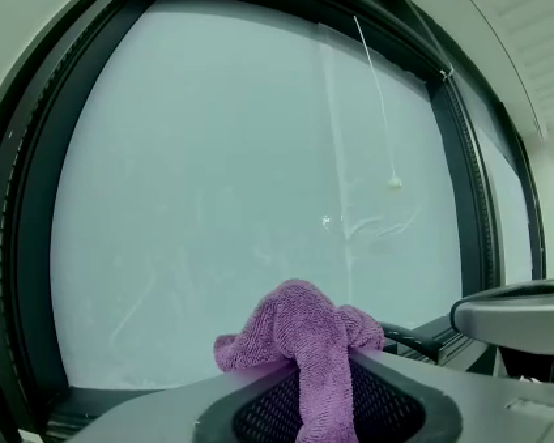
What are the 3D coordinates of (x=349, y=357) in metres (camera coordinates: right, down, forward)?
(0.034, 0.066, 0.078)

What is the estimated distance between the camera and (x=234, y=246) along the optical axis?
23.8 centimetres

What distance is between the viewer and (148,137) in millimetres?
233

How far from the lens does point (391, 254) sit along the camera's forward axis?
0.303 metres

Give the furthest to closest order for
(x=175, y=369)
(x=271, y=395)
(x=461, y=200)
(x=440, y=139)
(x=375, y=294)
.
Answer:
(x=440, y=139) > (x=461, y=200) > (x=375, y=294) > (x=175, y=369) > (x=271, y=395)

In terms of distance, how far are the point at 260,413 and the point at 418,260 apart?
1.290ft

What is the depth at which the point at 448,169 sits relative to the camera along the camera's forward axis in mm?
427

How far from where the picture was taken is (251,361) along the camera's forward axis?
92 millimetres

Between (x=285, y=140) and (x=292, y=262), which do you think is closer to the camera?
(x=292, y=262)

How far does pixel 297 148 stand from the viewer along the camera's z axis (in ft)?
0.949

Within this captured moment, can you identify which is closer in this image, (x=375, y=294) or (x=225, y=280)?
(x=225, y=280)

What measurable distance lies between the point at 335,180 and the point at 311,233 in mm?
95

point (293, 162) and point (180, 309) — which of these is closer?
point (180, 309)

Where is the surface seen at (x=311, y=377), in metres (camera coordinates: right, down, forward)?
(0.015, 0.076, 0.077)

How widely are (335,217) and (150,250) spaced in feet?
0.802

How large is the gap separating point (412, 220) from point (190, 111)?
0.420 m

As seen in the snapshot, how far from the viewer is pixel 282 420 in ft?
0.213

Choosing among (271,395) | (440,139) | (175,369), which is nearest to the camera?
(271,395)

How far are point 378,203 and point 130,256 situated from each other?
0.368 meters

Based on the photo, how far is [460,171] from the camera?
393mm

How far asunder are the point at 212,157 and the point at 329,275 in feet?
0.732

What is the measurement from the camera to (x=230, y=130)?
26.6 cm

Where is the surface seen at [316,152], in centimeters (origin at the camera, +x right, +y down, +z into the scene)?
(5.9, -10.9, 29.8)
